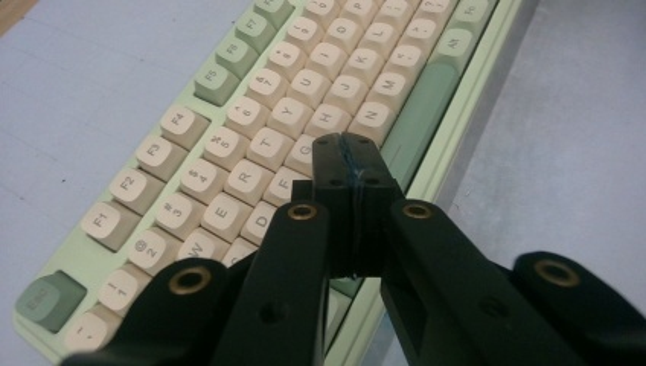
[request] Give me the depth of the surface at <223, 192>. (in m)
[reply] The surface at <223, 192> sits about 0.150 m away.
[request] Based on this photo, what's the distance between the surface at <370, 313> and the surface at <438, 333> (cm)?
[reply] approx 7.4 cm
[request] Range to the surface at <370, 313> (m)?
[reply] It's 0.128 m away.
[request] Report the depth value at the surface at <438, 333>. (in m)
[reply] 0.058 m.
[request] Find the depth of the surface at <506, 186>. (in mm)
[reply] 157 mm from the camera.
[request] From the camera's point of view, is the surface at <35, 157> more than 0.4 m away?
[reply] No
